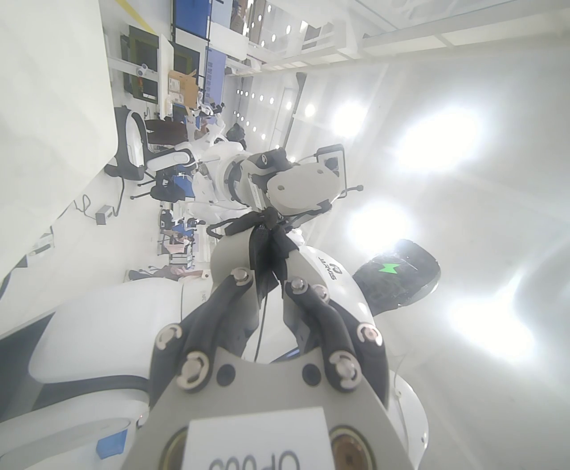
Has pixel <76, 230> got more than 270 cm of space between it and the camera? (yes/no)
no
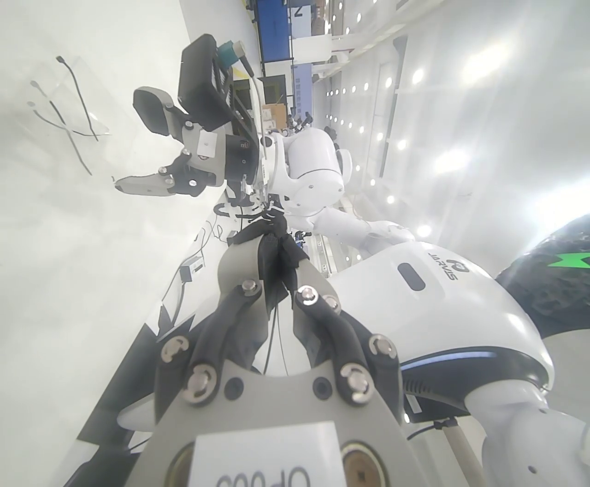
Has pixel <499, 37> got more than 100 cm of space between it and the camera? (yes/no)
yes
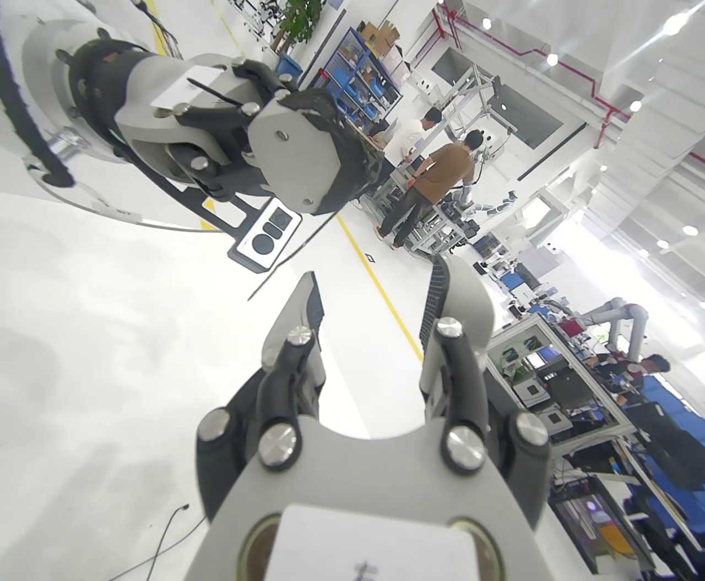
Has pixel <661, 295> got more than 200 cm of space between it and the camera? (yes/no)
yes
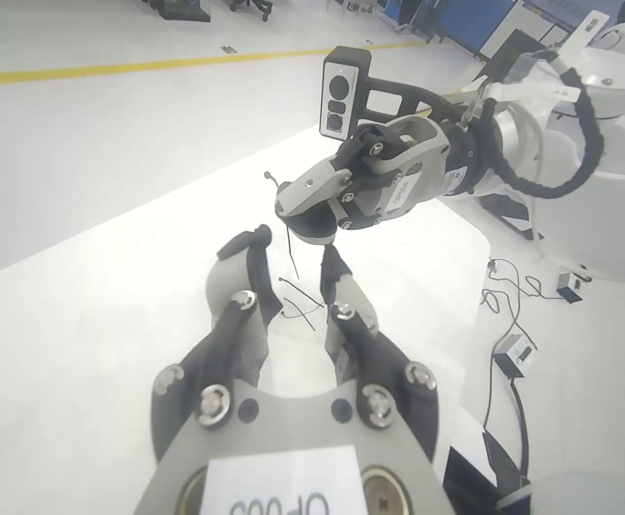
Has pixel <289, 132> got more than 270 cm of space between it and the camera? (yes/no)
no
